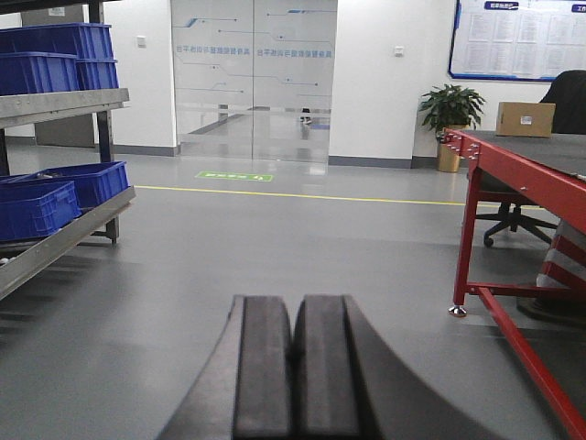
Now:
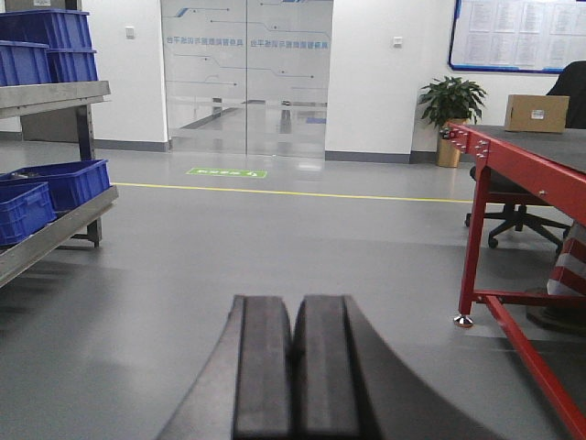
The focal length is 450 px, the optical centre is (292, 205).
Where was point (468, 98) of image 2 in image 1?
[467, 105]
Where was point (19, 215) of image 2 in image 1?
[50, 210]
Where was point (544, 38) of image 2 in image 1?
[541, 48]
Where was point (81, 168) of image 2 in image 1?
[102, 169]
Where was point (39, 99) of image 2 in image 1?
[69, 105]
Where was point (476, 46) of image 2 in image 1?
[475, 55]
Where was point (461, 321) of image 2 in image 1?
[455, 311]
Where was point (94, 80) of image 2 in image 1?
[115, 87]
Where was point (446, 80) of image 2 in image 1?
[446, 88]
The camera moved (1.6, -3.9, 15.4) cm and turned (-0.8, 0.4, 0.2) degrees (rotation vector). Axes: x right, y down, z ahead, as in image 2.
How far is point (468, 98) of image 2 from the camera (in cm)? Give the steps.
Match in image 1: (467, 105)
Lens distortion: small
Without the rotation = (467, 105) rotated by (0.8, -0.4, -0.2) degrees = (464, 98)
Parallax in x = 464 - 468 = -4 px, too small to triangulate
Depth by eye ≈ 462.6 cm
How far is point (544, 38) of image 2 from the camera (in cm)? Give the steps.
Match in image 1: (541, 48)
Lens distortion: small
Without the rotation = (541, 48) rotated by (0.8, -0.4, -0.2) degrees = (538, 41)
Parallax in x = 538 - 544 = -6 px, too small to triangulate
Depth by eye ≈ 482.4 cm
